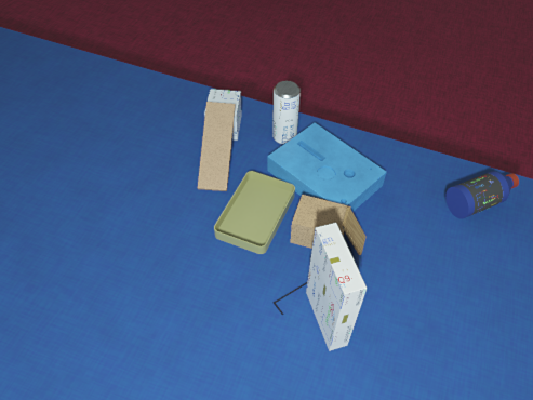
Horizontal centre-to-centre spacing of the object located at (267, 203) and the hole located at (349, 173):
198mm
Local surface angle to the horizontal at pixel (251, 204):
0°
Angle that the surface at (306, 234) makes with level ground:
90°
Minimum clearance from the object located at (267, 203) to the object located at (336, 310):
111mm
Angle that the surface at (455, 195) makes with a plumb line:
1°
